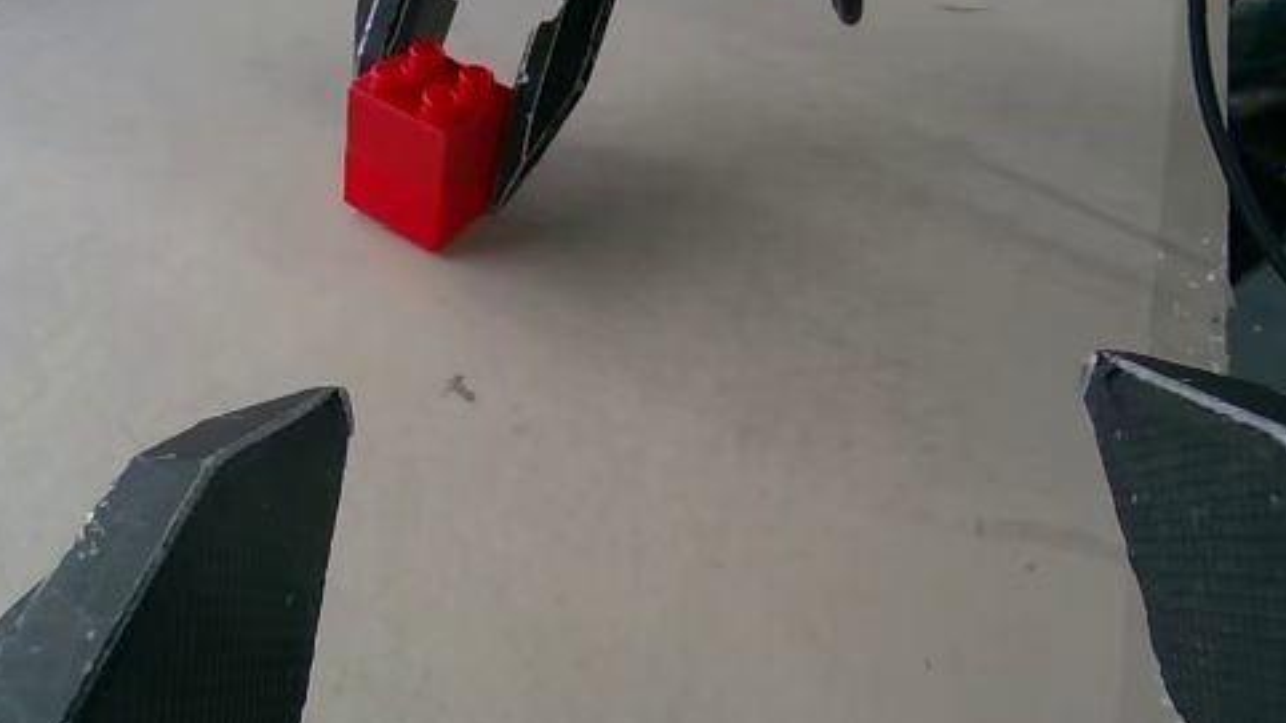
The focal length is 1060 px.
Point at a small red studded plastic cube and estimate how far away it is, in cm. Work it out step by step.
Pixel: (425, 116)
Opposite edges: (403, 233), (440, 47)
Size in pixels = √((440 - 403)² + (233 - 47)²) = 190 px
Actual size ≈ 4.8 cm
Depth = focal length × actual size / size in pixels = 1060 × 4.8 / 190 = 26.8 cm
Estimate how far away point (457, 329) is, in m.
0.26
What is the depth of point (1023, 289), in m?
0.30
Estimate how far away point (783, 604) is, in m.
0.21
